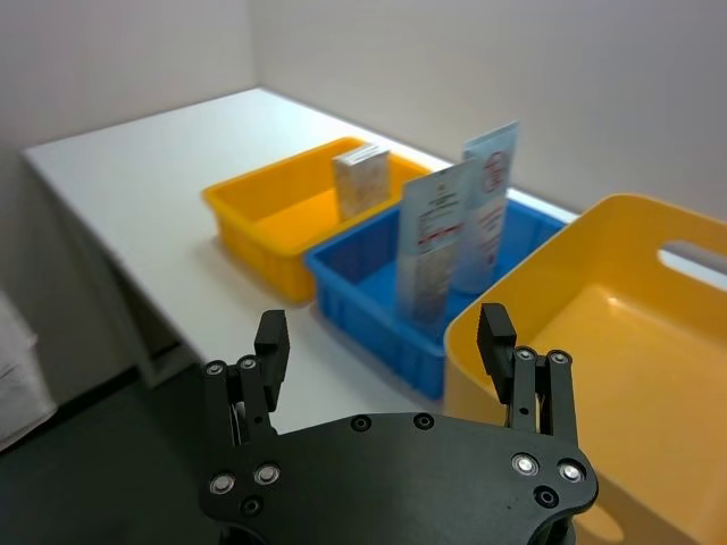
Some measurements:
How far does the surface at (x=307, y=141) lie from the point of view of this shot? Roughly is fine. approximately 32 inches
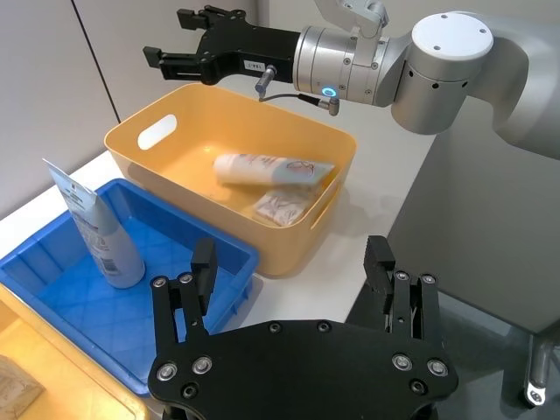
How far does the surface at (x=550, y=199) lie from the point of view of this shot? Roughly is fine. approximately 34 inches
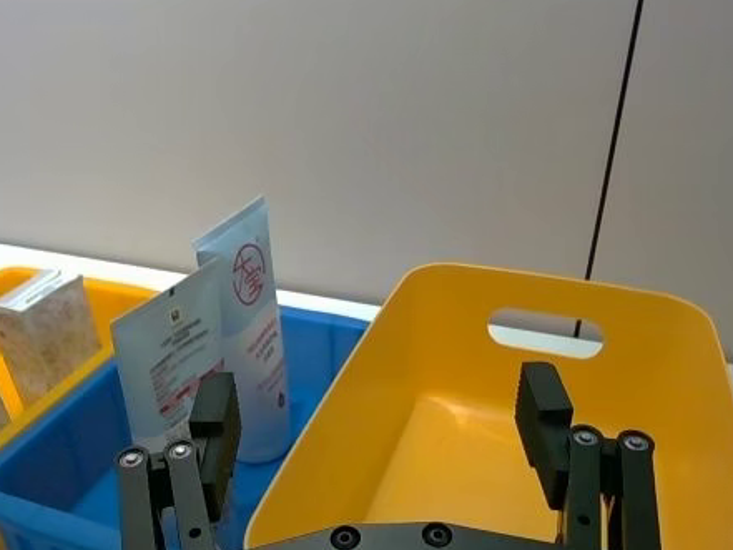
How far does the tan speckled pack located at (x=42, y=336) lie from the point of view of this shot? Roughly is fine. approximately 17 inches
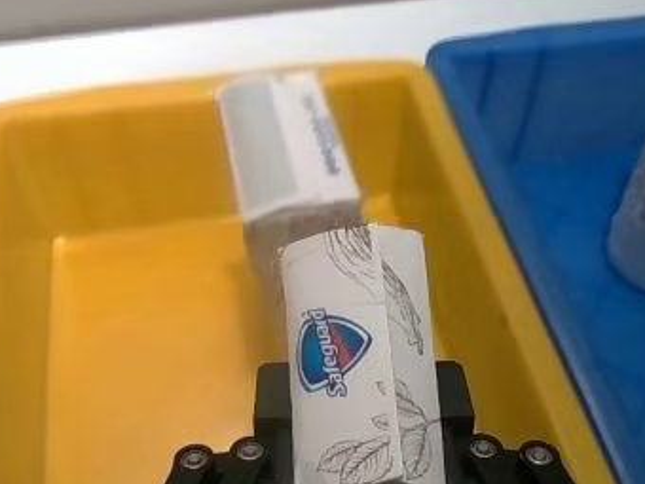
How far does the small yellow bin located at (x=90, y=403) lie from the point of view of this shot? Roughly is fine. approximately 12 inches
